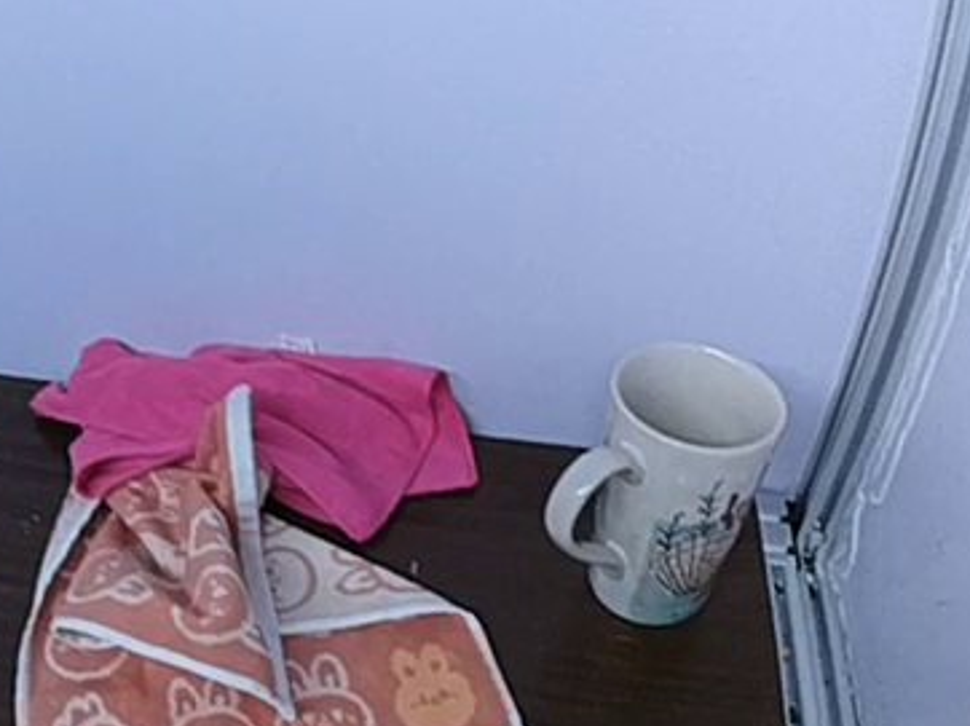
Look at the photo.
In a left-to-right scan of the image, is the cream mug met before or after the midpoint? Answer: after
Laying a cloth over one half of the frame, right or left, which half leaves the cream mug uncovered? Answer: left
